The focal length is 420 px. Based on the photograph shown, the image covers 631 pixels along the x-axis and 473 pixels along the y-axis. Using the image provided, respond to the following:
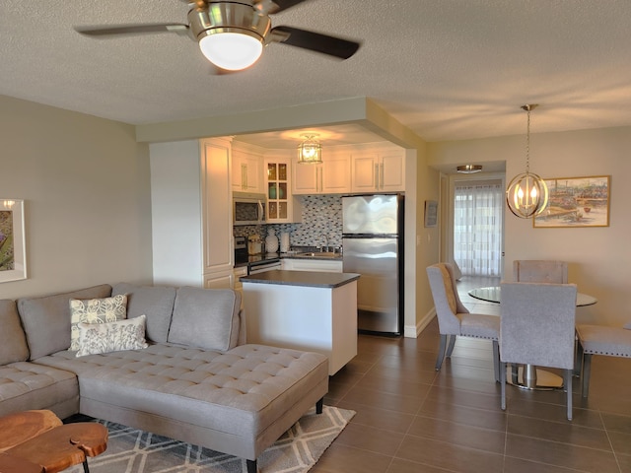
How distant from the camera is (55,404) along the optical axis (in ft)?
8.50

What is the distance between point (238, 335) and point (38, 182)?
6.64ft

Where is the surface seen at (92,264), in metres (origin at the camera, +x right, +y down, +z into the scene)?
(-2.01, 0.25, 3.80)

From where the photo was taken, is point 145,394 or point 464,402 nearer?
point 145,394

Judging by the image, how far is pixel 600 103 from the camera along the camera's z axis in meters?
3.47

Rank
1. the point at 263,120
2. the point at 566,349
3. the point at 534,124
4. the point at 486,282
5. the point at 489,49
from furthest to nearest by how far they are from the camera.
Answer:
the point at 486,282 > the point at 534,124 > the point at 263,120 > the point at 566,349 > the point at 489,49

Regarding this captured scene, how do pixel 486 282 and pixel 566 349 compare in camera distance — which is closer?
pixel 566 349

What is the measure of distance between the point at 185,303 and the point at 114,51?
6.16 feet

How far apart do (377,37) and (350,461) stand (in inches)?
92.3

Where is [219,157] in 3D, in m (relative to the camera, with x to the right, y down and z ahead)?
(-0.99, -0.82, 4.36)

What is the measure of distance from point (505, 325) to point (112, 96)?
11.1 feet

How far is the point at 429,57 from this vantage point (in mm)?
2434

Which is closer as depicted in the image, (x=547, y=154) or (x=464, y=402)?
(x=464, y=402)

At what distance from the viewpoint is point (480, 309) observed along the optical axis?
21.3 feet

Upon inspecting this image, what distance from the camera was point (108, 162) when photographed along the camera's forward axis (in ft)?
13.0

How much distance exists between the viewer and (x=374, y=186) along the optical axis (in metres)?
5.31

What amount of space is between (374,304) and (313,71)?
10.2 feet

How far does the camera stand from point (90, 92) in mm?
3072

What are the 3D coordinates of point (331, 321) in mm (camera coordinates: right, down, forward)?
(133, 697, 3445)

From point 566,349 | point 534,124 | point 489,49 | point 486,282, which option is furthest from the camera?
point 486,282

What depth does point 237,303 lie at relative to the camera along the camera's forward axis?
3.25 meters

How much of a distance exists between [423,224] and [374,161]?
1.00 metres

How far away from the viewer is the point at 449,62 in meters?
2.51
